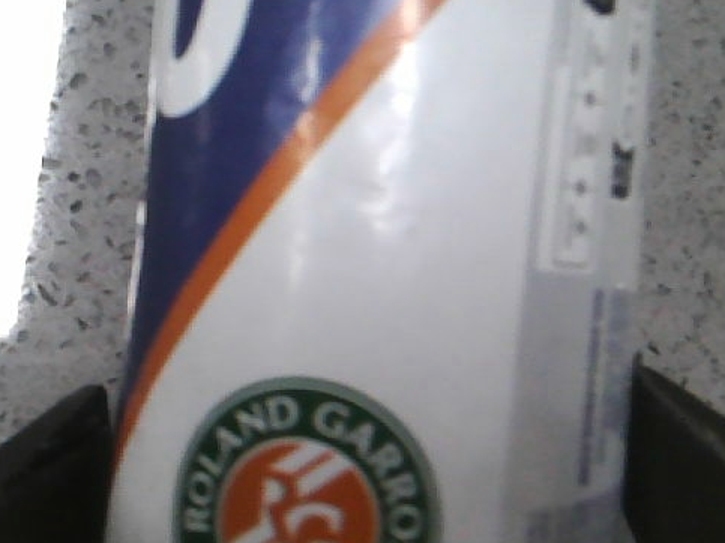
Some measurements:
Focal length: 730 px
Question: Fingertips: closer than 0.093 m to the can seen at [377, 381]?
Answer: Yep

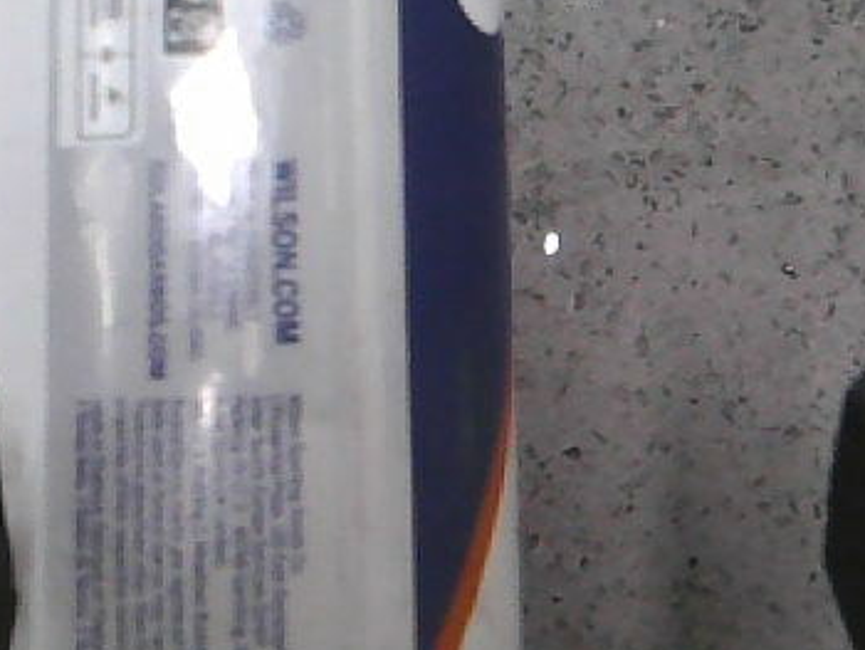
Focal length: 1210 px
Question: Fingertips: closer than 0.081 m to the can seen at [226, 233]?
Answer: Yep

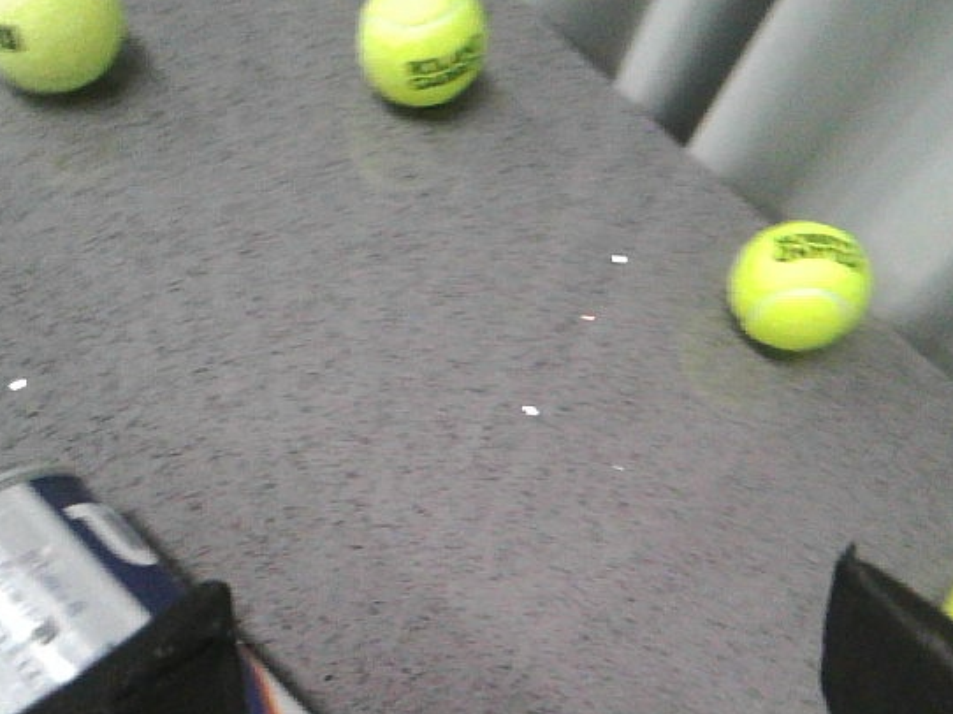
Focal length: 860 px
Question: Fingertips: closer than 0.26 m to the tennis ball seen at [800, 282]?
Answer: Nope

